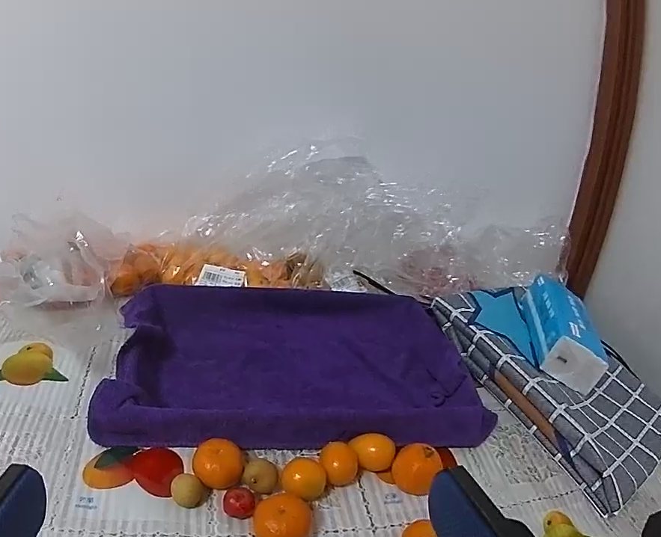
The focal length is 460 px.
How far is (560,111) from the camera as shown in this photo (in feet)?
2.307

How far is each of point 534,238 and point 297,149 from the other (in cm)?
43.6

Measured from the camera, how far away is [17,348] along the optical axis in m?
0.403

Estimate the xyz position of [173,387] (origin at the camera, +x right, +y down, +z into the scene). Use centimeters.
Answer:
(-14.7, 11.2, 40.4)

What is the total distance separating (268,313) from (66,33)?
1.512ft

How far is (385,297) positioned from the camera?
1.882ft

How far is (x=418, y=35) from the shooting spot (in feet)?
1.976

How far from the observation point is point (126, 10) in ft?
1.616

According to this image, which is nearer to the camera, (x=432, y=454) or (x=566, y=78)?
(x=432, y=454)

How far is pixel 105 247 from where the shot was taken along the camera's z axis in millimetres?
493

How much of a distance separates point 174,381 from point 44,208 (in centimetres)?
36.2

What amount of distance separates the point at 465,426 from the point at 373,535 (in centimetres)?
14.6

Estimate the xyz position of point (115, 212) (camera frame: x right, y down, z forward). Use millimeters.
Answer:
(-299, -87, 599)

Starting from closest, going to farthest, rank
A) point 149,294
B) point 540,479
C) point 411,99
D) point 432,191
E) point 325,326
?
1. point 540,479
2. point 149,294
3. point 325,326
4. point 411,99
5. point 432,191

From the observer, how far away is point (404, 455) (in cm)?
35.3

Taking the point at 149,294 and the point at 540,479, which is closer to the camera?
the point at 540,479

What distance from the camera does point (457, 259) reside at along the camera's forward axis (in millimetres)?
686
